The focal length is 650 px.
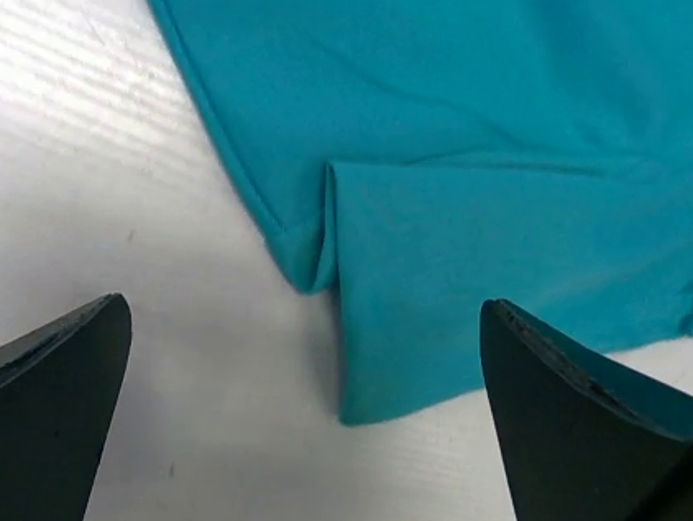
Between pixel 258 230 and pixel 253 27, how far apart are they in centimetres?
5.5

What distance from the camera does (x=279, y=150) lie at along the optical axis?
6.98 inches

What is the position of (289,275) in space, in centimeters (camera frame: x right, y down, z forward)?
(-1.6, 0.4, 18.3)

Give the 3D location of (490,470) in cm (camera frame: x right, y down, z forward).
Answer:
(4.8, 7.0, 22.0)

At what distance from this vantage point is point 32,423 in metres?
0.100

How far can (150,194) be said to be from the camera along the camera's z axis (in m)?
0.168

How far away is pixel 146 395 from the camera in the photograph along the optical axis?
0.569 feet

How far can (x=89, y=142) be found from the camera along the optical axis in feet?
0.527

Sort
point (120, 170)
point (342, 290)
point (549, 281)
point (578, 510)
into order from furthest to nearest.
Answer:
point (549, 281) → point (342, 290) → point (120, 170) → point (578, 510)

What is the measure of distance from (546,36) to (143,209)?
5.36 inches

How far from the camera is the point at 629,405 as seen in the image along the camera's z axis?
3.39 inches

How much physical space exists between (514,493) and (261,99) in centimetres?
11.5

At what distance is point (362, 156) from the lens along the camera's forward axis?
187 millimetres

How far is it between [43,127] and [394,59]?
9.8 cm

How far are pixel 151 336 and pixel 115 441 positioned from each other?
1.16 inches

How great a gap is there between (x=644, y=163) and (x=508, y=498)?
0.125m

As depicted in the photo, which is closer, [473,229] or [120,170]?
[120,170]

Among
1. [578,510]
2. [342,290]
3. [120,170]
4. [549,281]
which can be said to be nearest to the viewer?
[578,510]

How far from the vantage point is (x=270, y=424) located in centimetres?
18.8

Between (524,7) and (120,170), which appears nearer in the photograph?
(120,170)

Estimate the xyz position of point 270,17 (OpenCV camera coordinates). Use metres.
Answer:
(-0.021, -0.066, 0.173)

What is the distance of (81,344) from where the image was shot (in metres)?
0.120

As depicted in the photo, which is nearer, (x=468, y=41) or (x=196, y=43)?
(x=196, y=43)
